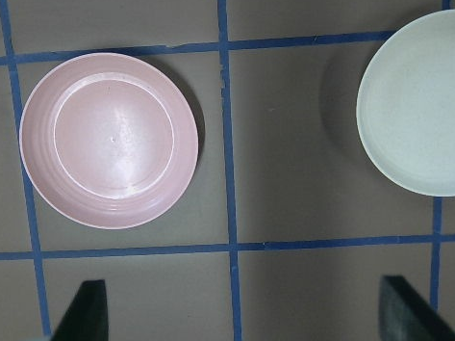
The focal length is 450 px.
How far is the pink plate at pixel <110, 139> laterally from where the fingertips are?
For the fingers to line up with the pink plate at pixel <110, 139>, the hand should shift 12.7 cm left.
Would moving the gripper 20 cm in its pointing direction leave it still before the pink plate at pixel <110, 139>? Answer yes or no.
yes
